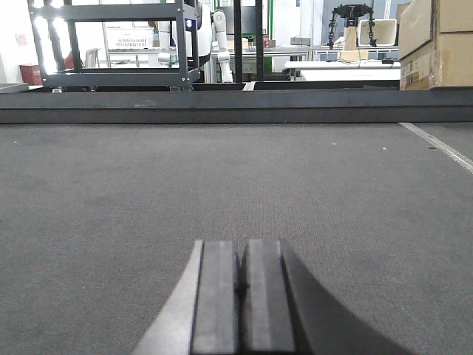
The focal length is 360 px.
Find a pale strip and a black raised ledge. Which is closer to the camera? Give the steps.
Pale strip: pixel (443, 147), depth: about 70.0 cm
Black raised ledge: pixel (237, 114), depth: about 89.9 cm
Comparison: 70.0 < 89.9
Closer to the camera: pale strip
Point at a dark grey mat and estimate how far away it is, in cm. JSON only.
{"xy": [111, 193], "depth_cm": 54.0}
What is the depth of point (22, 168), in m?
0.651
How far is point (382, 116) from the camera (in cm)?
86.8
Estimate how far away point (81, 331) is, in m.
0.289
